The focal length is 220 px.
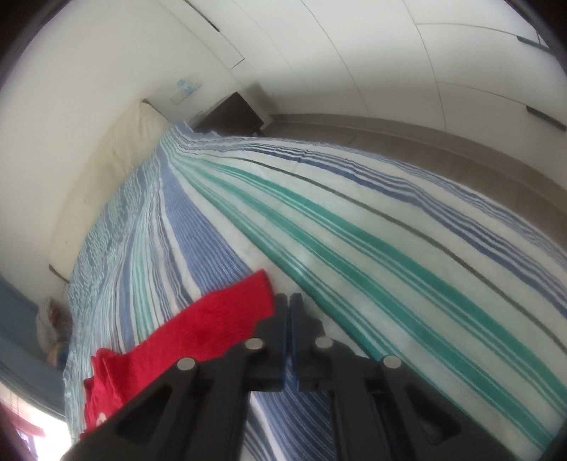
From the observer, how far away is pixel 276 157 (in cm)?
22.5

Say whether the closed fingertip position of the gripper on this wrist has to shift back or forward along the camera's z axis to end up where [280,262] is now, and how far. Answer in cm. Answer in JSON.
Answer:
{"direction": "forward", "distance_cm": 2.3}

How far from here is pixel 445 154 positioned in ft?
2.023

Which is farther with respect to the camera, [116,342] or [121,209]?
[121,209]

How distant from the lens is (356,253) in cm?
12.3

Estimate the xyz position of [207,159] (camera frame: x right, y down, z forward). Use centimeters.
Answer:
(-15.7, -17.4, 39.8)

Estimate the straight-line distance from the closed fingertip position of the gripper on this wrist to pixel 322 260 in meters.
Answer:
0.035

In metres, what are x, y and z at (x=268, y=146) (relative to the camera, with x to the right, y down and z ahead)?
(-0.022, -0.123, 0.256)

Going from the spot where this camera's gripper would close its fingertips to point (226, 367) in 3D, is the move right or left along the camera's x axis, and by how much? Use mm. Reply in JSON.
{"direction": "left", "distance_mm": 22}

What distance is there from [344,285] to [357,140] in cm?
101.9

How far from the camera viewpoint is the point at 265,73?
1053 millimetres

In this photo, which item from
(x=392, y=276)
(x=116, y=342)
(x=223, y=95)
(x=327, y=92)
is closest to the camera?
(x=392, y=276)

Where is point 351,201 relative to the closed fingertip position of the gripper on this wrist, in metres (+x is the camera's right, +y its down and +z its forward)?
(0.043, -0.066, 0.011)

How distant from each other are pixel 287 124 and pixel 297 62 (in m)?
0.653

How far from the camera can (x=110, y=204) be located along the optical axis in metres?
1.085

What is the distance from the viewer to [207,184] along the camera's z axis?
0.997 ft

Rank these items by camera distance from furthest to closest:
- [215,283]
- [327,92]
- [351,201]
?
[327,92] > [215,283] > [351,201]

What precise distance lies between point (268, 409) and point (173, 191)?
451 mm

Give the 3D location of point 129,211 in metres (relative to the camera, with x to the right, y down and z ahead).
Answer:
(-0.854, -0.182, 0.965)

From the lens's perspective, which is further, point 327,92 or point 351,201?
point 327,92

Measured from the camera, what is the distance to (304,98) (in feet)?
3.460

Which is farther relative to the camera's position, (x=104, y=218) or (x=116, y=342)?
(x=104, y=218)

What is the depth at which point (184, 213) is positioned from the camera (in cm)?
29.8

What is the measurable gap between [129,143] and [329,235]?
157.1 cm

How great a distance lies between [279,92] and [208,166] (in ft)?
3.803

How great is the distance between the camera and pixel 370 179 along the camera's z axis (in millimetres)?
142

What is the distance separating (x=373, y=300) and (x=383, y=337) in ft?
0.069
